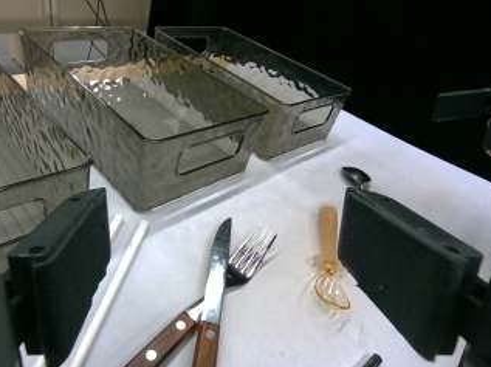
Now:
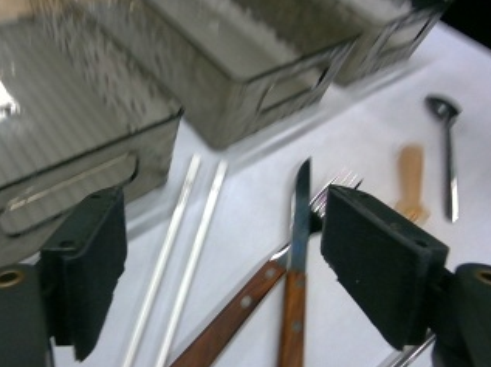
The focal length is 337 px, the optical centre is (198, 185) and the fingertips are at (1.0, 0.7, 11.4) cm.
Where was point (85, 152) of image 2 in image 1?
out of view
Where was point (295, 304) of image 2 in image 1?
[203, 358]
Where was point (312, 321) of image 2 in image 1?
out of view
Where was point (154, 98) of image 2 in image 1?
[71, 155]
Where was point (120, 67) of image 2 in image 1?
[44, 132]
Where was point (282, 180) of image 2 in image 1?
[203, 239]
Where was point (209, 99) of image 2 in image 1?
[130, 162]
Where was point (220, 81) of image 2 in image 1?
[136, 142]
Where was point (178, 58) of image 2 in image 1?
[103, 127]
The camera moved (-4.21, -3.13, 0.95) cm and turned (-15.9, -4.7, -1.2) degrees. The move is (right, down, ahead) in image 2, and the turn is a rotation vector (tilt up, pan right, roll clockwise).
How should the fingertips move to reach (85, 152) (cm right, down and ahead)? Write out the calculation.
Same point in image 1: out of view, so can't triangulate
Depth ≈ 17.2 cm
Right of the camera = (x - centre x) × depth / focal length = (85 - 198) × 17.2 / 337 = -5.8 cm
Down from the camera = (y - centre y) × depth / focal length = (152 - 185) × 17.2 / 337 = -1.7 cm
Offset = (right, down, depth) - fingertips = (-5.8, -1.7, 17.2) - (1.0, 0.7, 11.4) = (-6.8, -2.4, 5.8) cm
Between the fingers? no
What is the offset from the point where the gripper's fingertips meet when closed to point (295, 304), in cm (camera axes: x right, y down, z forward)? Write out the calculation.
Same point in image 1: (203, 358)
Lens distortion: small
With the camera's turn undone = (203, 358) rotated by (15.9, 4.7, 1.2) degrees = (227, 253)
Parallax in x = 227 - 295 = -68 px
Pixels from centre = 227 - 198 = 29 px
Depth = (focal length × move right - pixels from centre × move ahead) / parallax = (337 × (-4.21) - 29 × 0.95) / (-68) = (-1418.77 - 27.55) / (-68) = -1446.32 / (-68) = 21.3 cm
Right of the camera = (x - centre x) × depth / focal length = (295 - 198) × 21.3 / 337 = 6.1 cm
Down from the camera = (y - centre y) × depth / focal length = (304 - 185) × 21.3 / 337 = 7.5 cm
Offset = (right, down, depth) - fingertips = (6.1, 7.5, 21.3) - (1.0, 0.7, 11.4) = (5.1, 6.8, 9.9) cm
Between the fingers? no
